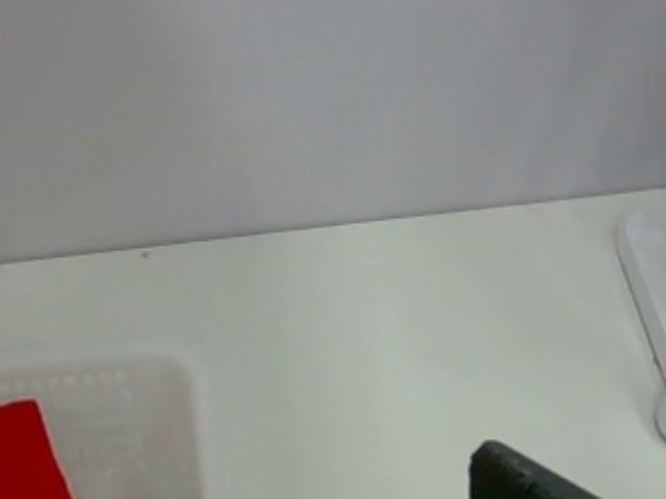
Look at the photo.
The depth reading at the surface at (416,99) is 0.68 meters.
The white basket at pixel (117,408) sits 0.52 meters from the camera.
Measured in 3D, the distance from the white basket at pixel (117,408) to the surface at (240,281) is 0.20 meters.
